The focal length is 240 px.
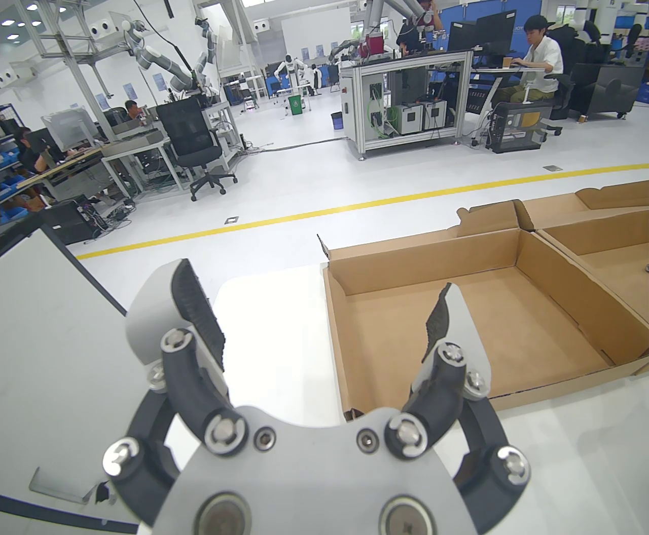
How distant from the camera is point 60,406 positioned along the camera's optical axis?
0.372 meters

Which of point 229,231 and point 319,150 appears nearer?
point 229,231

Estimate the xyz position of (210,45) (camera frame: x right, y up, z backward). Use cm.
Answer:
(-158.9, 336.8, -339.5)

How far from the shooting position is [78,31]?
278.9 centimetres

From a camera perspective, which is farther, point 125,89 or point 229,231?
point 125,89

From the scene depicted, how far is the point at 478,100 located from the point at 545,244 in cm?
333.9

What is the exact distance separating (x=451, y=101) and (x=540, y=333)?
355.0 cm

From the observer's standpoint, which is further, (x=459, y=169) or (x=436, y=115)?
(x=436, y=115)

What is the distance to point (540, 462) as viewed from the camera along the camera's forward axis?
0.201m

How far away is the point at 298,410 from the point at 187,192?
11.566 ft

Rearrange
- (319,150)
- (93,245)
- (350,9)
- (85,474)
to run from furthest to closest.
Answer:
(350,9), (319,150), (93,245), (85,474)

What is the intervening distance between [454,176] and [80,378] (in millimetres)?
2724

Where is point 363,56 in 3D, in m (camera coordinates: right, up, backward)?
(0.539, 2.435, -2.634)

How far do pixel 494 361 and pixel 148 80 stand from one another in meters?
5.541

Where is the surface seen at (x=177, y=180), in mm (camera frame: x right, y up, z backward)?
(-1813, 1185, -3089)

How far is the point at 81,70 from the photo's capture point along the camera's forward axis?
307.9cm

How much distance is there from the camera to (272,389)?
314 millimetres

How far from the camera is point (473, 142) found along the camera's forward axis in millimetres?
2757

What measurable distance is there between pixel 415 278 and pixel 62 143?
14.624ft

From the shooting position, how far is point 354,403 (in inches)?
8.71

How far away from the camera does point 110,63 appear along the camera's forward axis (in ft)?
11.368

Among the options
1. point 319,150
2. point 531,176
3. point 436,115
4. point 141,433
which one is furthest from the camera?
point 319,150

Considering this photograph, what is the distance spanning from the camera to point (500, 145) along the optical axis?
8.073 ft
